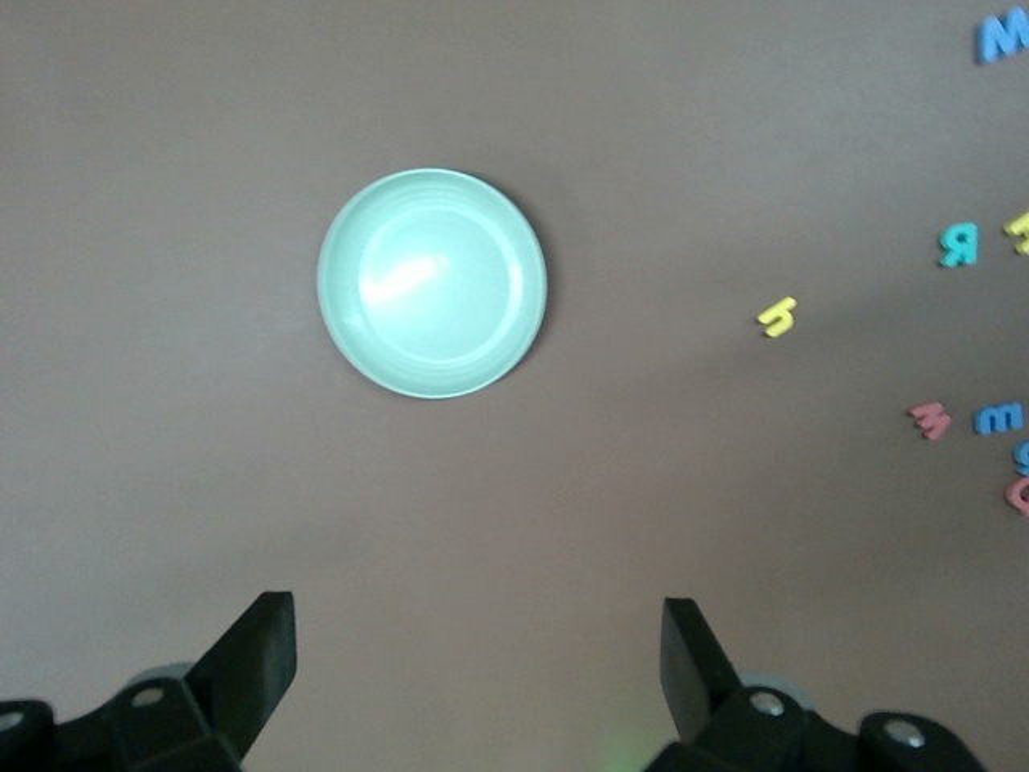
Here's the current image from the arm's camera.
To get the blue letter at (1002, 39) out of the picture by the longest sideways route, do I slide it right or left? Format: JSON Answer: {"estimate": "left"}
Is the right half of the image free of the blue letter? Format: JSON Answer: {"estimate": "no"}
